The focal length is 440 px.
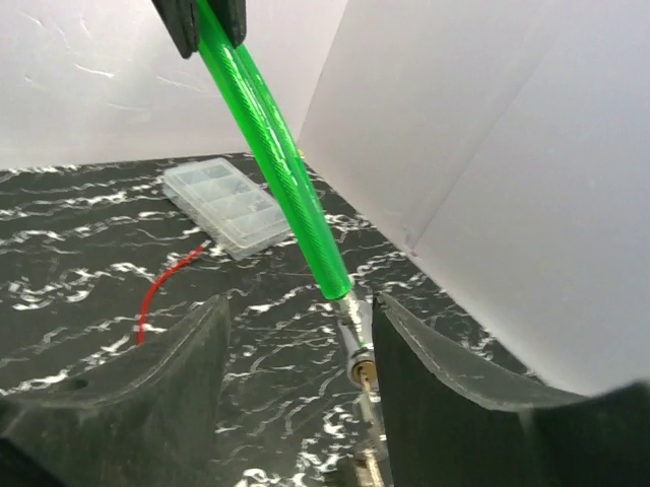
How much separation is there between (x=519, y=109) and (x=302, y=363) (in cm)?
50.9

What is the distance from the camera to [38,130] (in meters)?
0.676

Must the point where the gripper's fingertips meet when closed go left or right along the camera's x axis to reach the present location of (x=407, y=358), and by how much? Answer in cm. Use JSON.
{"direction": "right", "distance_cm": 3.4}

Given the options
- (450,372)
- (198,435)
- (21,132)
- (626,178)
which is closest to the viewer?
(450,372)

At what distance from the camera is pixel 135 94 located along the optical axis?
2.430 ft

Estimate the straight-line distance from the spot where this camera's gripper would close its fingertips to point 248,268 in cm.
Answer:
53.2

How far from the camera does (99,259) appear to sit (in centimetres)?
57.6

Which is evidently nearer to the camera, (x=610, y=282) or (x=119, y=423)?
(x=119, y=423)

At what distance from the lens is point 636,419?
1.49 inches

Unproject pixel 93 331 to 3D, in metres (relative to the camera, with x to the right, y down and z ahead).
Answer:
(-0.267, 0.102, 0.494)

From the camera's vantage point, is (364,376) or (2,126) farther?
(2,126)

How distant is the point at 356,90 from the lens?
2.981 feet

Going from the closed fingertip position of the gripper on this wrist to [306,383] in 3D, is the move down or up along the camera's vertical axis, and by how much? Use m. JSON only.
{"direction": "down", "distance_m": 0.156}

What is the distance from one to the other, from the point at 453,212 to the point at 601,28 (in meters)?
0.339

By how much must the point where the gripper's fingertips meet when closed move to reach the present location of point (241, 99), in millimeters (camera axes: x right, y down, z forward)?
(-15, -70, 8)

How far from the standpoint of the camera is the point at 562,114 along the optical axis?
25.85 inches

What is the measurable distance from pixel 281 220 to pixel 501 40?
0.446 metres

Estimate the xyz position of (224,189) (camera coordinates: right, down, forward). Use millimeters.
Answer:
(-171, -92, 743)

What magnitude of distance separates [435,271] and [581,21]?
0.447 meters

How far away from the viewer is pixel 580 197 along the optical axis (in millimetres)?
661

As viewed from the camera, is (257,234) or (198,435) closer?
(198,435)

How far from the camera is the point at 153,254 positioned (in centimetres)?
62.2

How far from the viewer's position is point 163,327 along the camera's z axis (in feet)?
1.746

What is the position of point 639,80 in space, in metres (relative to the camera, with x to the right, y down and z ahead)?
(0.408, -0.212, 0.588)

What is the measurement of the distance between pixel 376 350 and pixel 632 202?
2.067 ft

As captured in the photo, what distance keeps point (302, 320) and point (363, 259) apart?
0.708ft

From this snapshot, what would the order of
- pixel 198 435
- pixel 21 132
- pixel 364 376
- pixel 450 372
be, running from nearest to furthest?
1. pixel 450 372
2. pixel 198 435
3. pixel 364 376
4. pixel 21 132
